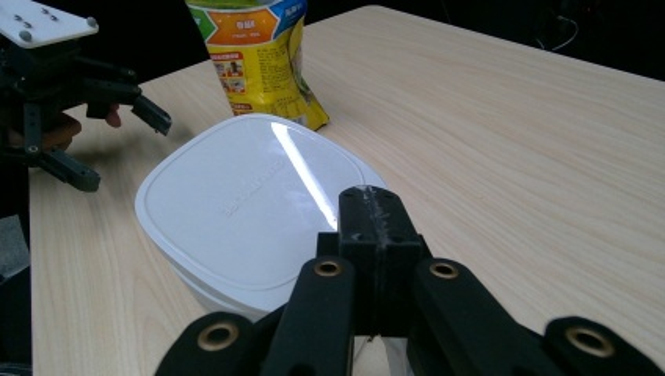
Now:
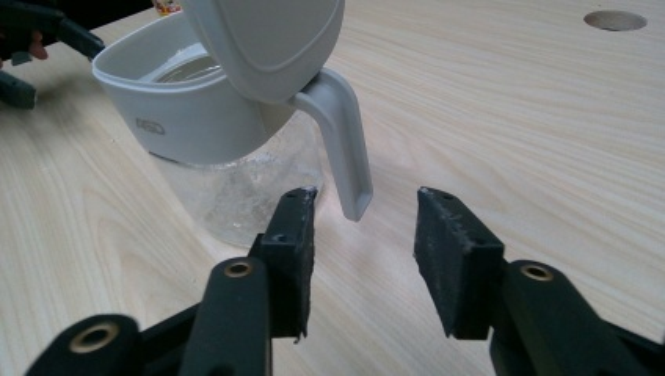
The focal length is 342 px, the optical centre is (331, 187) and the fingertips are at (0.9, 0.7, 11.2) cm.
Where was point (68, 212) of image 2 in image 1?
[118, 303]
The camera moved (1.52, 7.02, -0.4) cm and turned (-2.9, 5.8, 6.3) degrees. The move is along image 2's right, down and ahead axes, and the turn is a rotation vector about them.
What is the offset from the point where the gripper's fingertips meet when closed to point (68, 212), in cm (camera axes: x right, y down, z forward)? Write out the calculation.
In image 1: (118, 303)
Lens distortion: small
Without the rotation = (118, 303) rotated by (2.9, -5.8, -6.3) degrees = (85, 317)
Disparity in y = 317 − 212 = 105 px
Pixels from centre = 317 − 187 = 130 px
Depth = (focal length × move down − pixels from centre × move ahead) ÷ disparity = (342 × 7.02 − 130 × (-0.4)) ÷ 105 = (2400.84 − (-52)) ÷ 105 = 2452.84 ÷ 105 = 23.4 cm
Right of the camera ≈ -18.3 cm
Down from the camera ≈ 1.7 cm
From the fingertips = (right, down, depth) − fingertips = (-18.3, 1.7, 23.4) − (0.9, 0.7, 11.2) = (-19.2, 1.0, 12.2) cm
Between the fingers? no
